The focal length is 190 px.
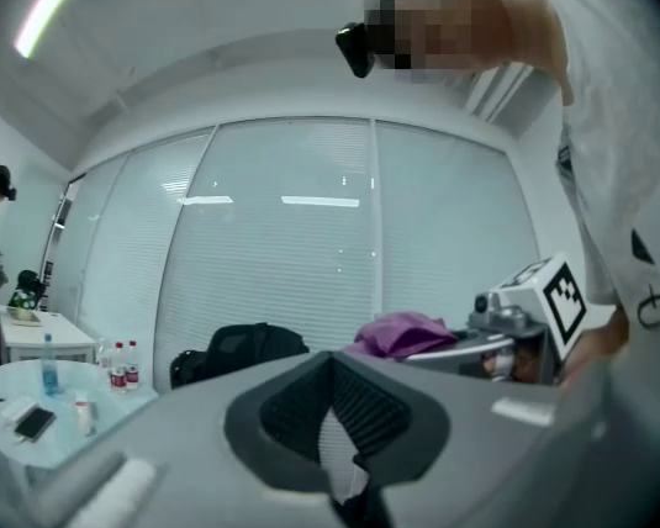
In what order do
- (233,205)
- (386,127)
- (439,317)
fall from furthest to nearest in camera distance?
1. (386,127)
2. (233,205)
3. (439,317)

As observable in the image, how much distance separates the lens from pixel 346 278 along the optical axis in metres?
0.82

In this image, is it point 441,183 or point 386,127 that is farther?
point 386,127

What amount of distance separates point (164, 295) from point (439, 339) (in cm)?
119.7

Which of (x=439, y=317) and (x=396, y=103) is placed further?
(x=396, y=103)

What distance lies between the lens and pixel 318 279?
32.49 inches

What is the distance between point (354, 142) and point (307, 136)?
0.982 feet

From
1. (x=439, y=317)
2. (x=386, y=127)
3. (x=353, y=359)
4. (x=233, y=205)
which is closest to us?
(x=353, y=359)

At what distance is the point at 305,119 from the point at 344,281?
44.37 inches

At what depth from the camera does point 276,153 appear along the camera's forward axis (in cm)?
100.3

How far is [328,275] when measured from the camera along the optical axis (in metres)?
0.83

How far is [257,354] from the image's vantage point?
54.3 centimetres

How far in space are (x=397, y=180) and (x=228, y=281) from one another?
1026 millimetres

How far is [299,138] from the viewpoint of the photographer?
1.03 m

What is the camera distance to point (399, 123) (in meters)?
1.05

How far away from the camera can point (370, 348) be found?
0.409 ft

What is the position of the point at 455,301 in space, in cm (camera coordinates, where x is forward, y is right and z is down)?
(78.9, 59.8, 18.0)

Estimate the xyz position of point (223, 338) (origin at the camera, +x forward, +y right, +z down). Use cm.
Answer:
(51.4, -33.2, 23.7)

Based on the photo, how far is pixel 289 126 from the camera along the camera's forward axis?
3.492ft

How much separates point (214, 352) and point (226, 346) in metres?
0.04

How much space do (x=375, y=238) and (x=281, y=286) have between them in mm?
489

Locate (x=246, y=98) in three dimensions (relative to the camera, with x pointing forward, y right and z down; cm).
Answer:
(114.9, -68.6, -138.7)
